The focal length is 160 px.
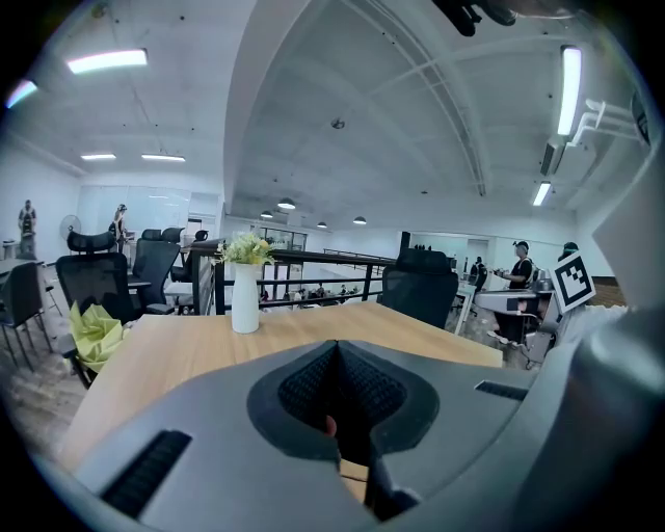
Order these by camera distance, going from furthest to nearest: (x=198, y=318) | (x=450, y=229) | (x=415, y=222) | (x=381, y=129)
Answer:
(x=415, y=222), (x=450, y=229), (x=381, y=129), (x=198, y=318)

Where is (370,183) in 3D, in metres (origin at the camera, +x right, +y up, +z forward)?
(1.125, 2.424, 4.343)

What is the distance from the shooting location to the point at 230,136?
47.56 inches

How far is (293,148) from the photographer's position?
299.2 centimetres

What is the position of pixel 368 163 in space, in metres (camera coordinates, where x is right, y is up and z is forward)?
(0.866, 2.461, 3.411)

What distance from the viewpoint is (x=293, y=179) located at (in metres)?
4.338

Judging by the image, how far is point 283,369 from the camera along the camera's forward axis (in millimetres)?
68

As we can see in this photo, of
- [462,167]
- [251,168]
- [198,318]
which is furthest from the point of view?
[251,168]

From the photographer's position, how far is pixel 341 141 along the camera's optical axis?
273.7 cm

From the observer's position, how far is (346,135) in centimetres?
253.5

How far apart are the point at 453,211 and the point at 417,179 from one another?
5.701ft

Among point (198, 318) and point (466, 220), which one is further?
point (466, 220)

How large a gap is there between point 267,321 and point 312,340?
20.3 cm

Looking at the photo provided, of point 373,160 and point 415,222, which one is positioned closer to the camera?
point 373,160

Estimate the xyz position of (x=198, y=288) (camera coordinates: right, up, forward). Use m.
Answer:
(-0.820, -0.151, 0.782)

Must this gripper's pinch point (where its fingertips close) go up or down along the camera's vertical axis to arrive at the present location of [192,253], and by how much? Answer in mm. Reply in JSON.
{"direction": "up", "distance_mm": 116}

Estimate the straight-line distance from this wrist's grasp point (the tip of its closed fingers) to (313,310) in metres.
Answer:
0.675

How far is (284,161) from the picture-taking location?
11.421 ft

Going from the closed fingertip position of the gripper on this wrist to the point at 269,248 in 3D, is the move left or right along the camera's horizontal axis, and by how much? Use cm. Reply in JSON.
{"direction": "left", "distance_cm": 24.0}

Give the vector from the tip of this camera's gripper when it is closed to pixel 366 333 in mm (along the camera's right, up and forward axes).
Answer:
(124, -221, 474)

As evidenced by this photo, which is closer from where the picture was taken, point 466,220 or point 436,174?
point 436,174

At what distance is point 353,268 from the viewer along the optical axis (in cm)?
676.5

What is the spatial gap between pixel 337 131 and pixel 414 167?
2.060 m

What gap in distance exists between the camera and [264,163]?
11.532 ft

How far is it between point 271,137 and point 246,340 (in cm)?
375.7

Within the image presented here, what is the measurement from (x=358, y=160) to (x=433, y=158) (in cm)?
172.2

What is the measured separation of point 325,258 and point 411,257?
2.155ft
